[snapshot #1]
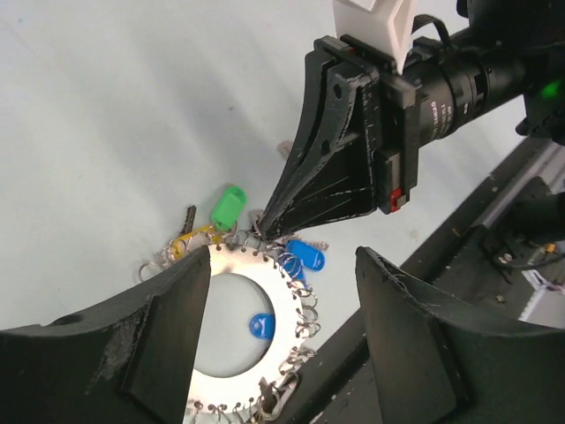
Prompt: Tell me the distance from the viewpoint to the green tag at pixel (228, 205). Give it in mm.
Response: approximately 321 millimeters

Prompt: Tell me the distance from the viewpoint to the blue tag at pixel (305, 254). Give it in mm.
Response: approximately 343 millimeters

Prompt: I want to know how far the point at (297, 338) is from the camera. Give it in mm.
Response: approximately 319 millimeters

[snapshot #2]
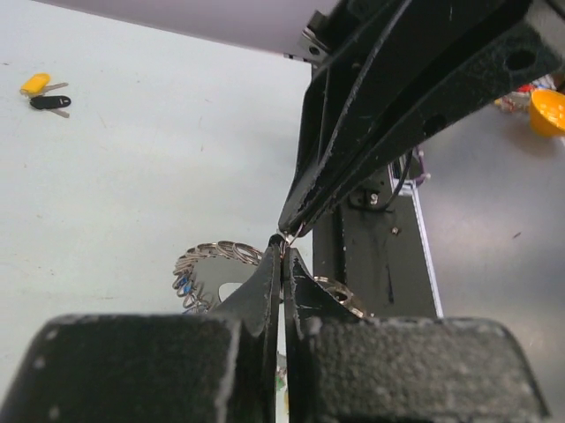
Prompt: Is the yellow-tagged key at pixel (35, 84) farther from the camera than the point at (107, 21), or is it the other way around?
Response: the point at (107, 21)

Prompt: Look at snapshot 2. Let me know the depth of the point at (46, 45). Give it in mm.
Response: approximately 546 millimeters

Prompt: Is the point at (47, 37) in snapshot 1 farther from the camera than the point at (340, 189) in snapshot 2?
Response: yes

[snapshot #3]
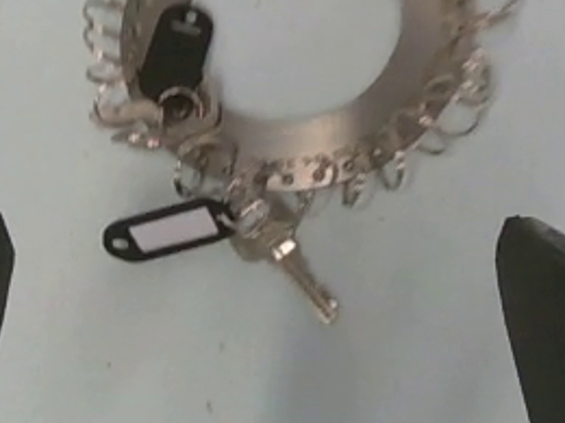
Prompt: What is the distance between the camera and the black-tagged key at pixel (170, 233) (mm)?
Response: approximately 315 millimeters

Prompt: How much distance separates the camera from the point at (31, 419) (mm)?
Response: approximately 311 millimeters

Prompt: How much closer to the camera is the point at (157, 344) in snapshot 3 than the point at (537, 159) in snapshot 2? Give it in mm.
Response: 355 millimeters

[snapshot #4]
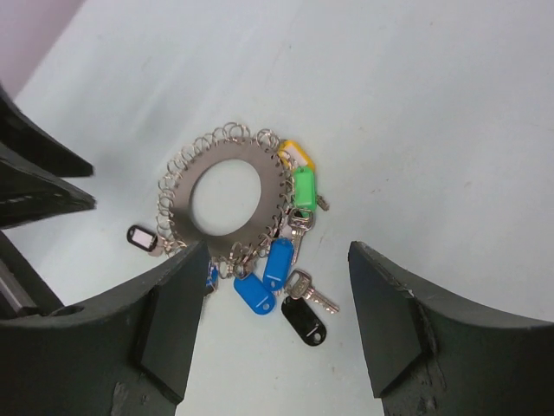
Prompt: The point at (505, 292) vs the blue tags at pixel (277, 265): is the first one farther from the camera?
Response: no

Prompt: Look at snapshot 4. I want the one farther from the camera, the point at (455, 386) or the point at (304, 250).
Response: the point at (304, 250)

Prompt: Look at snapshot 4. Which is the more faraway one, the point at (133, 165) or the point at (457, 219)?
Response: the point at (133, 165)

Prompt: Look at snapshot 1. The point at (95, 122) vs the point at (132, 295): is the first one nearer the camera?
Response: no

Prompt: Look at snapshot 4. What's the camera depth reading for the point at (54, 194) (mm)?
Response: approximately 290 millimeters

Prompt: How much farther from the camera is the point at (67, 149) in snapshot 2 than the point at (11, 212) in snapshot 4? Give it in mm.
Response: 174 millimeters

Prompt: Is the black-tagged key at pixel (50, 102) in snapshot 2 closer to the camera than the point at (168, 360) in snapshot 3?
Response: no

